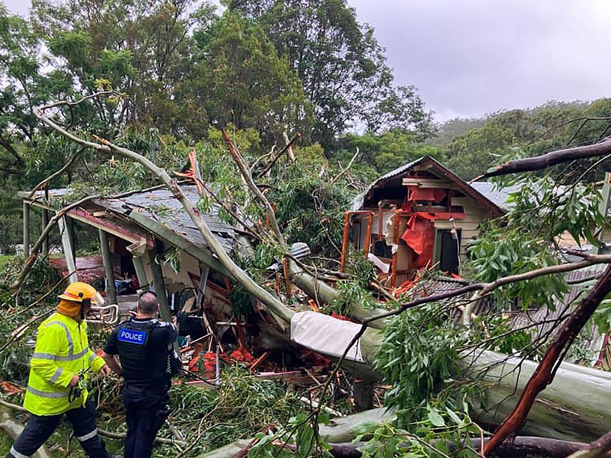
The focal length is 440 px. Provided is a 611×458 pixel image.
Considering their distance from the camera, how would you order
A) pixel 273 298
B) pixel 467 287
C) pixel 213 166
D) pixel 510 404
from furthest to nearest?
pixel 213 166 → pixel 273 298 → pixel 510 404 → pixel 467 287

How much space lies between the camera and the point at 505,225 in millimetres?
2674

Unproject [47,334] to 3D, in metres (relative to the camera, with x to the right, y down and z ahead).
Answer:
(-2.01, 0.82, 3.45)

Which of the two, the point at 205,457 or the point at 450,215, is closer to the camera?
the point at 205,457

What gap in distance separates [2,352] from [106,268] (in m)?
2.24

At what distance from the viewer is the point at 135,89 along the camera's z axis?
60.7 ft

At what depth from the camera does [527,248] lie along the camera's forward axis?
2.11 m

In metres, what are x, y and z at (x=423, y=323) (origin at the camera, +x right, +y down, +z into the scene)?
(0.68, 0.55, 2.56)

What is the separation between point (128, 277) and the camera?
374 inches

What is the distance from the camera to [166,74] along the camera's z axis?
2099cm

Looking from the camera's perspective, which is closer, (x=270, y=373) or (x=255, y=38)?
(x=270, y=373)

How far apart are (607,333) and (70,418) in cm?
383

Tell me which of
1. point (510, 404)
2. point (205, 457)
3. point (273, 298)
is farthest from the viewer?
point (273, 298)

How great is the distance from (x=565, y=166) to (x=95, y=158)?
37.4 ft

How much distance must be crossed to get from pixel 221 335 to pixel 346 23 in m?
26.7

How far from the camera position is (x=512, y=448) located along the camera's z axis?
207 cm

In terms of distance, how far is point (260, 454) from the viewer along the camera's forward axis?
1.64m

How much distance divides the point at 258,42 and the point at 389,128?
1178 cm

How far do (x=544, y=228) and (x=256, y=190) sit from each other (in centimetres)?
516

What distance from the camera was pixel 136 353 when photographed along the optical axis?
3.50m

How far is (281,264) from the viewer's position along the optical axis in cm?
609

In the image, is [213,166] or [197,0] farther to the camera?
[197,0]

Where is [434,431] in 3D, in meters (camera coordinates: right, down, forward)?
(0.48, 0.76, 1.65)
